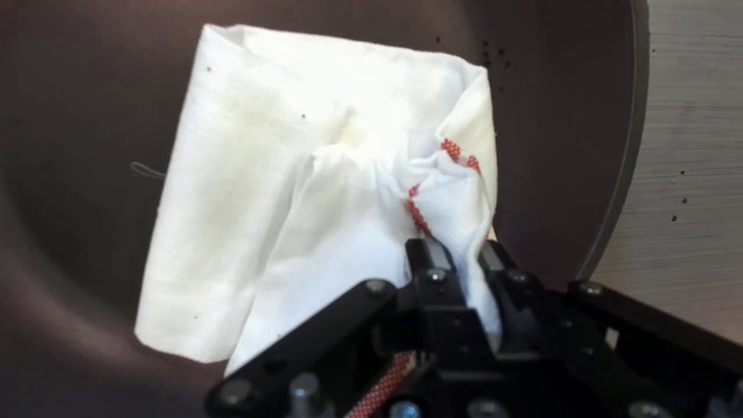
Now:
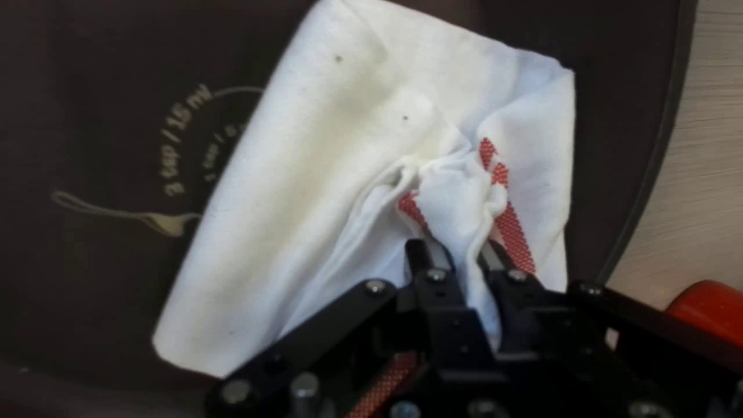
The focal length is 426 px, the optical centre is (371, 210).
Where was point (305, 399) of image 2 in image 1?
on the gripper
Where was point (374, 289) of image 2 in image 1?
on the gripper
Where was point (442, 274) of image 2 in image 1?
on the gripper
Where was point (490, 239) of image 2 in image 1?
moved
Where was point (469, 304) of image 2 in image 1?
moved
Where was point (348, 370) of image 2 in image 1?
on the gripper
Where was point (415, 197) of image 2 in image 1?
moved
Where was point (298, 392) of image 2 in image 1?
on the gripper
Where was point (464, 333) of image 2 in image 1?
on the gripper
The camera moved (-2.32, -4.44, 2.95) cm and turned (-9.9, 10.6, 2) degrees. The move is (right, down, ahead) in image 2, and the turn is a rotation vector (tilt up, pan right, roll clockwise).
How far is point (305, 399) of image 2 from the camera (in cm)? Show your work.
Same point in image 1: it moves with the camera, so can't triangulate
Depth ~ 8.6 cm
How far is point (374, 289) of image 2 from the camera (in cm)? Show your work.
Same point in image 1: it moves with the camera, so can't triangulate
Depth ~ 12.0 cm
